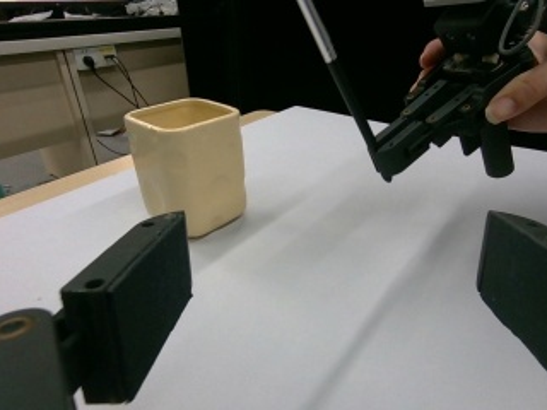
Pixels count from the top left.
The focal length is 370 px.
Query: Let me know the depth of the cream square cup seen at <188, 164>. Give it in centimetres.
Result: approx. 31.7 centimetres
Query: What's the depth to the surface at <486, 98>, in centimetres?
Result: approx. 24.3 centimetres
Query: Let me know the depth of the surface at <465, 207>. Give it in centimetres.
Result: approx. 39.5 centimetres
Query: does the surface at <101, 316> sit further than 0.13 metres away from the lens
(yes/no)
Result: no
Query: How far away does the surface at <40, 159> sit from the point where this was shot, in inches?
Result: approx. 83.8 inches
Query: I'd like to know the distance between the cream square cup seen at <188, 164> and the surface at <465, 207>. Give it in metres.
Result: approx. 0.296 metres
